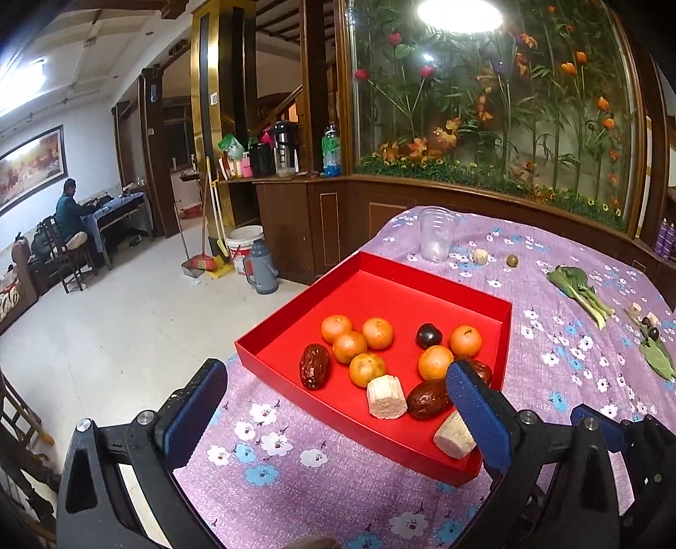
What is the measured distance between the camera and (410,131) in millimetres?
1204

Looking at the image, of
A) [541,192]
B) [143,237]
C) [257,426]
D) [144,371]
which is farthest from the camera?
[143,237]

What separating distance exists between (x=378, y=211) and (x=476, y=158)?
648 mm

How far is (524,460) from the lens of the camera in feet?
0.14

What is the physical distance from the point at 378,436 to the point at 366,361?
7.2cm

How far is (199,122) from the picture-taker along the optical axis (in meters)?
1.62

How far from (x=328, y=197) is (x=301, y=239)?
321 millimetres

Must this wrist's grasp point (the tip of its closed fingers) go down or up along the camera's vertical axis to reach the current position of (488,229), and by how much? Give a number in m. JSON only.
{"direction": "up", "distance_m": 0.177}

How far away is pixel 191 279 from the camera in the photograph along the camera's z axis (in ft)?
6.45

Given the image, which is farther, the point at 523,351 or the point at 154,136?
the point at 154,136

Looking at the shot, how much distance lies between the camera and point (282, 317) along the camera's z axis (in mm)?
278

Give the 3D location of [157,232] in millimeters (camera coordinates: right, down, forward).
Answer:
(-2559, -748, 2999)

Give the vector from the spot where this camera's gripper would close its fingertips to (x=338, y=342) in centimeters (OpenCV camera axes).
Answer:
(0.1, 2.0, 11.0)

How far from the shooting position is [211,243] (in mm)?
2126

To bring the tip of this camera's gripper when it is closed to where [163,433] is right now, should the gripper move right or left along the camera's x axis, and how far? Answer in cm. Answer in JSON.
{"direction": "left", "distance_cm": 5.0}

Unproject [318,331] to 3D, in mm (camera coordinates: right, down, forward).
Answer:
(-21, 53, 290)

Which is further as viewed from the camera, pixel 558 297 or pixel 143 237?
pixel 143 237

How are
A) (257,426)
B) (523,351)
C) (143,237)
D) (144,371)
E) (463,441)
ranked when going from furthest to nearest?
(143,237) → (144,371) → (523,351) → (257,426) → (463,441)

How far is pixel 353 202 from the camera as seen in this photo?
1.50 metres

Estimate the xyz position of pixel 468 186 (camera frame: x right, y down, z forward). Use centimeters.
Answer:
(69.3, -52.0, 118.2)

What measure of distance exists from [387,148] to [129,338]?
6.860 feet

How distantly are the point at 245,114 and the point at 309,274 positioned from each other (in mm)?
1433

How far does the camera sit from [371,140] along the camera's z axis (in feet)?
4.42

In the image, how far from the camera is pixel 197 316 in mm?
1561

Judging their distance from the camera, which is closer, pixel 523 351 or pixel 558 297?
pixel 523 351

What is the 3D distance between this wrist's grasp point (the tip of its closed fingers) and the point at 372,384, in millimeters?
87

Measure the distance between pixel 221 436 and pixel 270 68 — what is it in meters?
2.45
